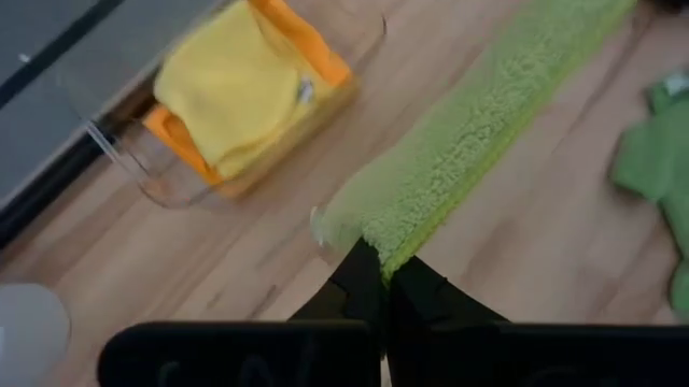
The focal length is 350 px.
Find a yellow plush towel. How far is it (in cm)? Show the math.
Pixel: (250, 74)
Endpoints: (198, 29), (287, 131)
Size in the image = √((287 − 198)² + (131 − 29)²) = 135 px
Real size ≈ 13.6 cm
Distance = focal length × real size ÷ size in the image = 350 × 13.6 ÷ 135 = 35.3 cm
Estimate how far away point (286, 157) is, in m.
0.38
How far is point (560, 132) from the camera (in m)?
0.39
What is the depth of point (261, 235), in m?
0.37
